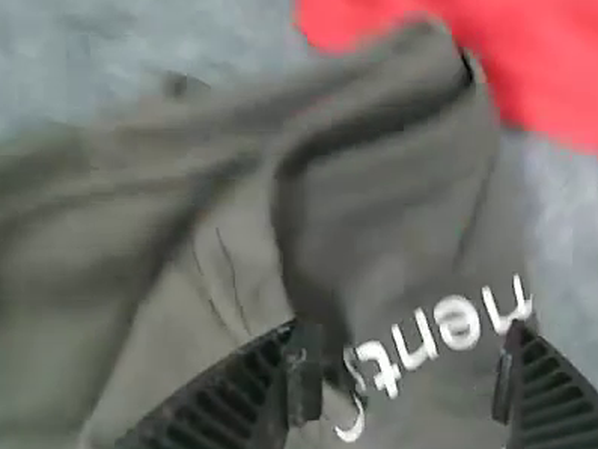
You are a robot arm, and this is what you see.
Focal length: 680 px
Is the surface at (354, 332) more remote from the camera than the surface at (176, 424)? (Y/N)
Y
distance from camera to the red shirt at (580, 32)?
Approx. 170mm
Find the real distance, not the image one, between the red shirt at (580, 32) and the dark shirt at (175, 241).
Approx. 117mm
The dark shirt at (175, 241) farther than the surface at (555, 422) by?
Approx. 76mm
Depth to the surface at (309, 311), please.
Approx. 159mm
